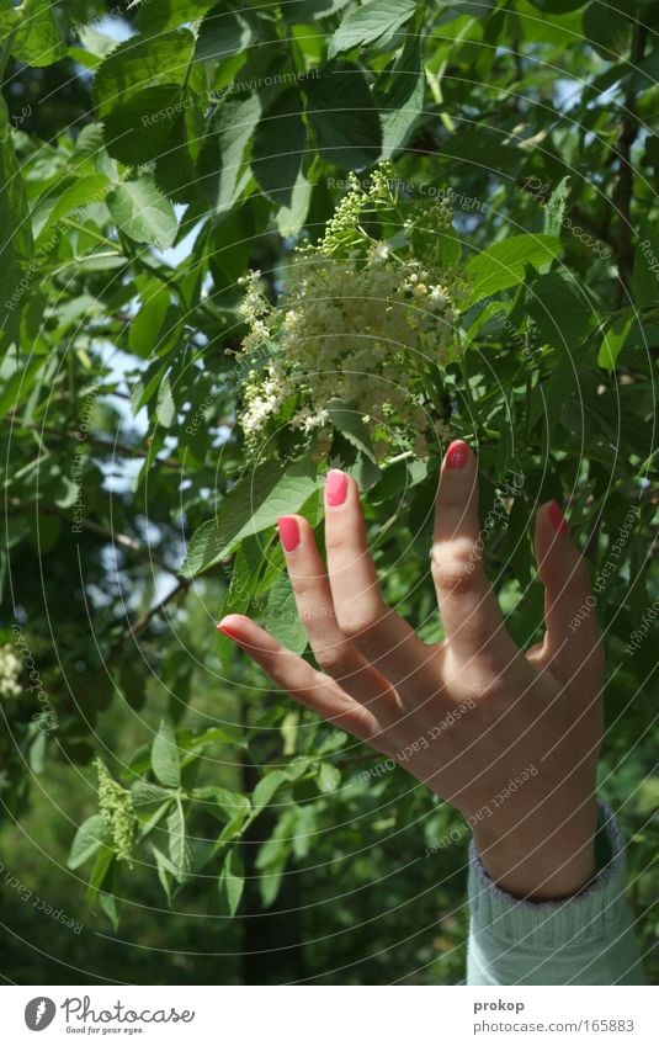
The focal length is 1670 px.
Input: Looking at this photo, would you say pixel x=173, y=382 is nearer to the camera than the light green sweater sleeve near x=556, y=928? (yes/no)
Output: no
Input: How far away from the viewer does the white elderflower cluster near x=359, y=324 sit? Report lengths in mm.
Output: around 743 millimetres
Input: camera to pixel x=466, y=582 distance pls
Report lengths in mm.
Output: around 718 millimetres
